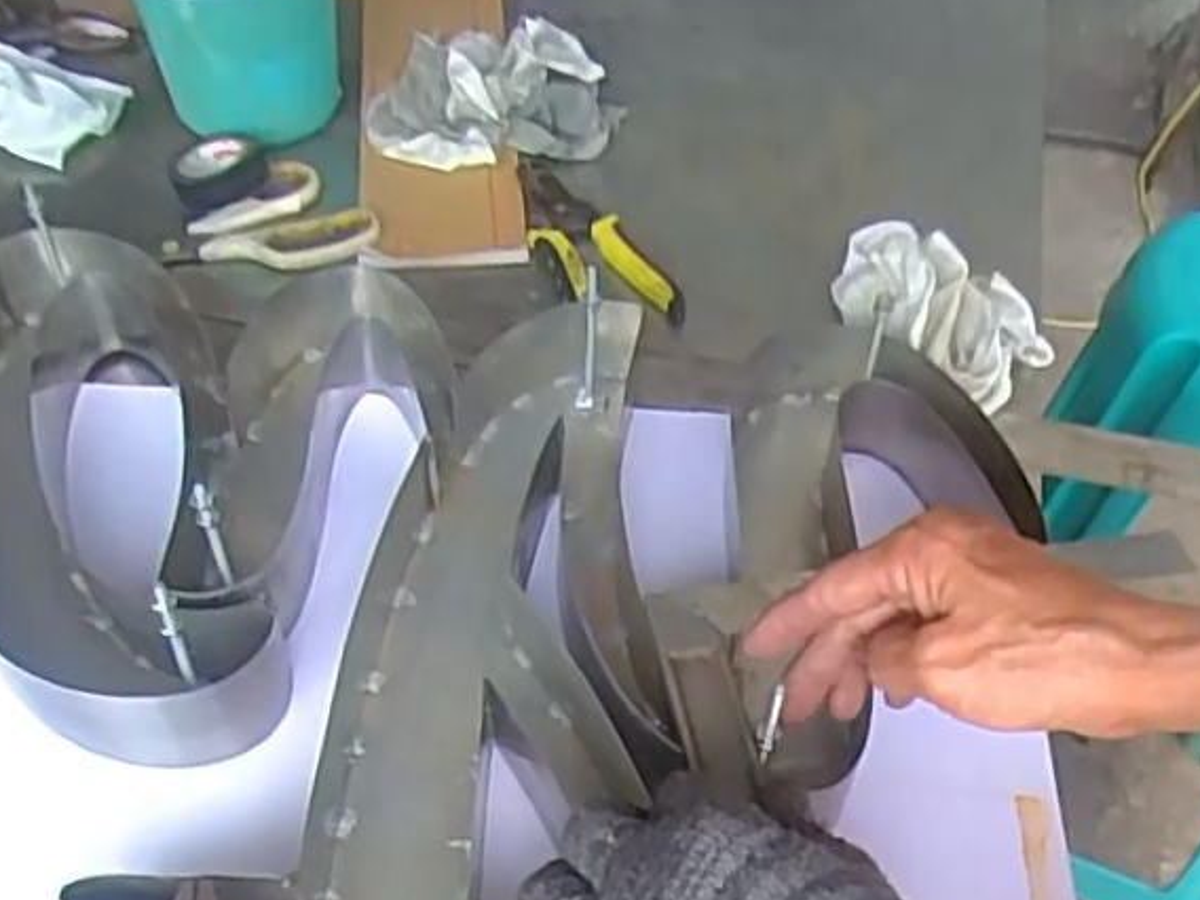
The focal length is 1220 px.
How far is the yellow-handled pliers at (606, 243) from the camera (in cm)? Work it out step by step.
Edge pixels: (520, 162), (677, 328)
Real span across the view ≈ 14.0 cm
Span in pixels = √((677 − 520)² + (328 − 162)²) = 228 px
Depth = focal length × real span / span in pixels = 1220 × 14.0 / 228 = 74.9 cm
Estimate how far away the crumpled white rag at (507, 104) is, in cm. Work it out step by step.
Edge pixels: (365, 129), (621, 110)
Real span across the view ≈ 17.4 cm
Span in pixels = √((621 − 365)² + (129 − 110)²) = 257 px
Depth = focal length × real span / span in pixels = 1220 × 17.4 / 257 = 82.6 cm
